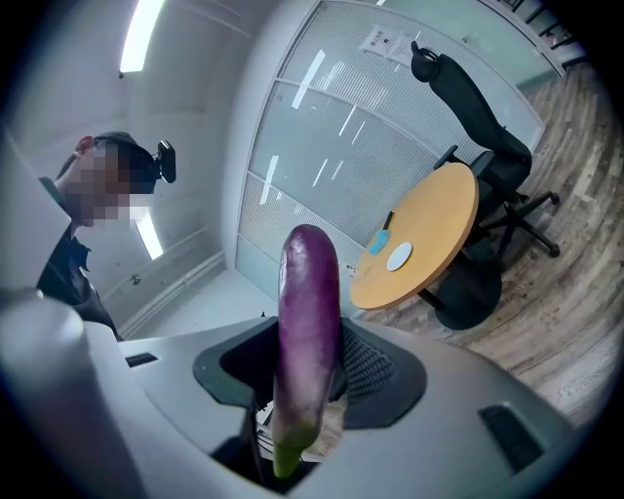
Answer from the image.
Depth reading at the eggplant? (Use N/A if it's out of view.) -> 0.07 metres.
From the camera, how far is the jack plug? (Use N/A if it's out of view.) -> N/A
